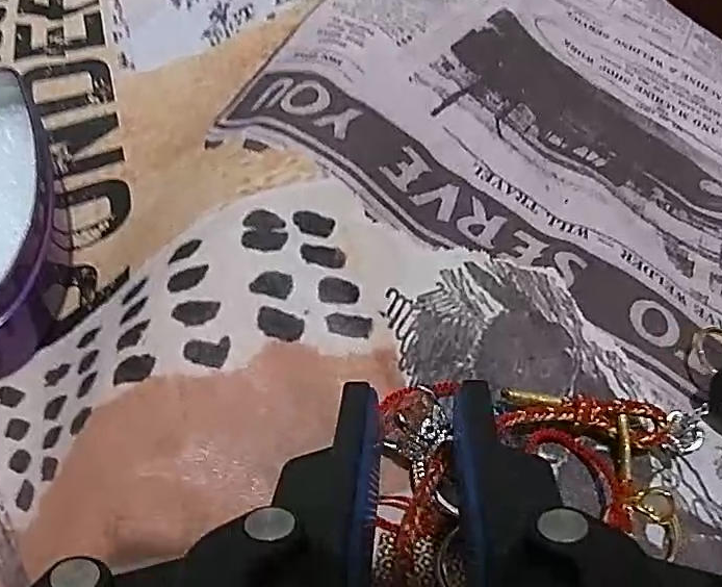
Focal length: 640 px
The spot at pixel [303, 345] is at a depth of one hundred forty-five millimetres.
Along the camera's viewing axis, the spot at pixel [363, 259] is one hundred sixty-one millimetres out.
The depth at the spot at pixel [42, 457] is one hundred fifty-one millimetres.
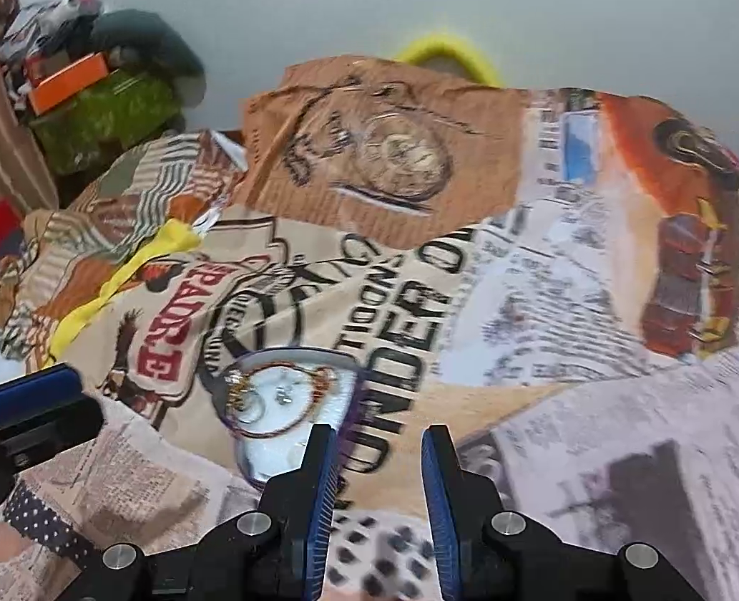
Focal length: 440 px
The spot at pixel [134, 210] is at a depth of eight hundred seventy-eight millimetres.
Along the camera's viewing axis, the spot at pixel [581, 256] is three hundred sixty-one millimetres out.
The depth at the spot at pixel [172, 479] is two hundred fifty-four millimetres.
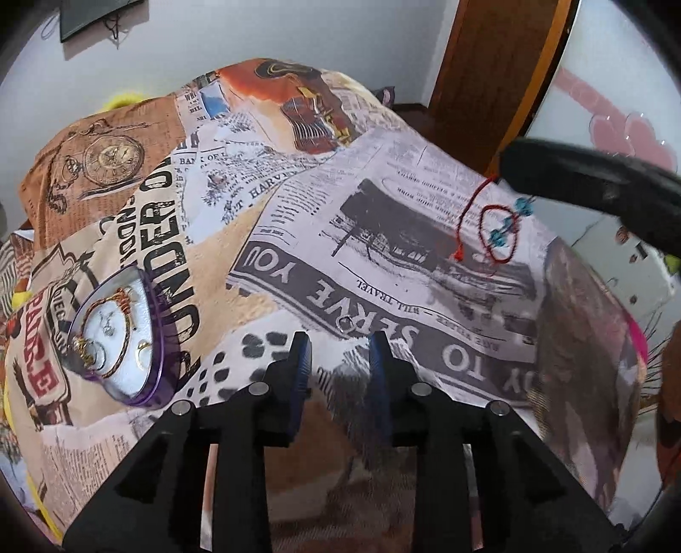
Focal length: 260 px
The spot at pixel [316, 260] is at a depth of one hundred fifty-six millimetres.
Along the camera's viewing axis, the spot at pixel [174, 295] is one hundred seventy-four millimetres out.
The depth at the spot at pixel [311, 426] is one hundred four millimetres.
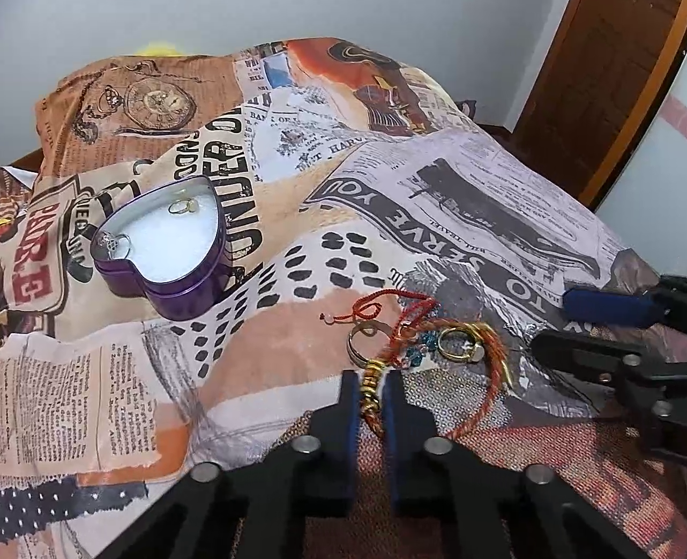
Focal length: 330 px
The spot at pixel [446, 116] is at a depth of four hundred seventy millimetres.
Along the camera's viewing axis, the spot at pixel [371, 374] is one hundred twenty-two millimetres out.
The depth at the spot at pixel [596, 441] is eighty-six millimetres.
